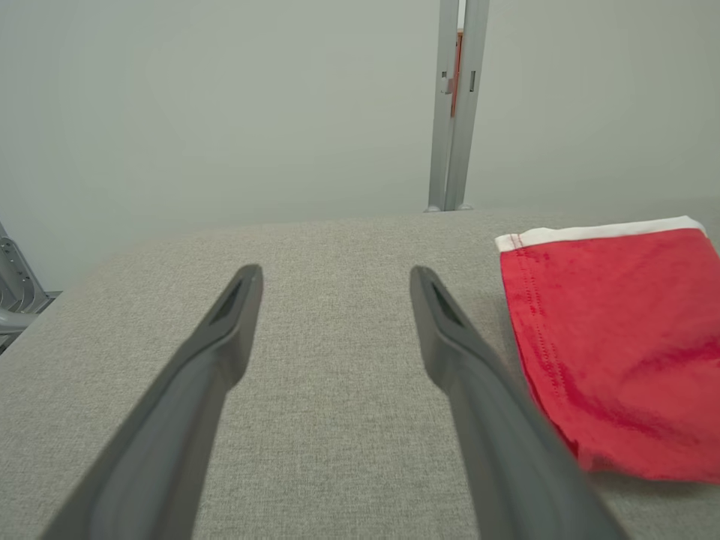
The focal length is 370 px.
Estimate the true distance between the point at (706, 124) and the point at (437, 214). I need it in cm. 67.2cm.
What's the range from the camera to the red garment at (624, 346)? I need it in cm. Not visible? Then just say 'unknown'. 21.6cm.
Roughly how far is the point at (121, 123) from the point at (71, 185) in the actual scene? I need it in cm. 19.2cm.
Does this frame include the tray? No.
